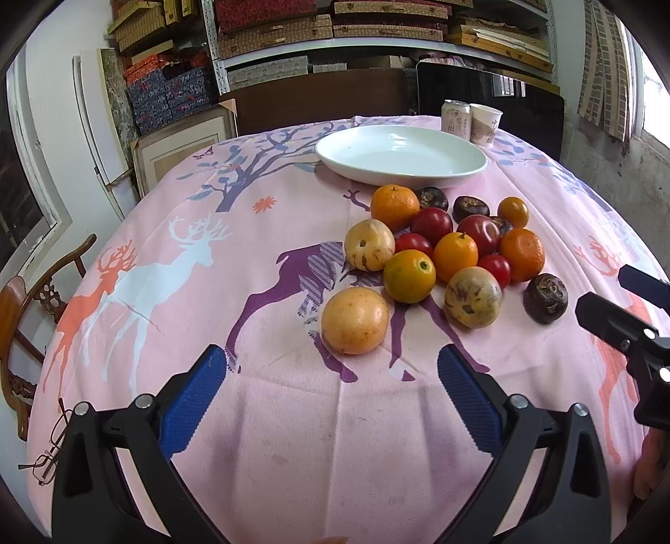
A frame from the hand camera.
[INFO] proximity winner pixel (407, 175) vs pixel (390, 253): pixel (390, 253)
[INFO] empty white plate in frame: yep
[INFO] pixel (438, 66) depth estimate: 80.4 inches
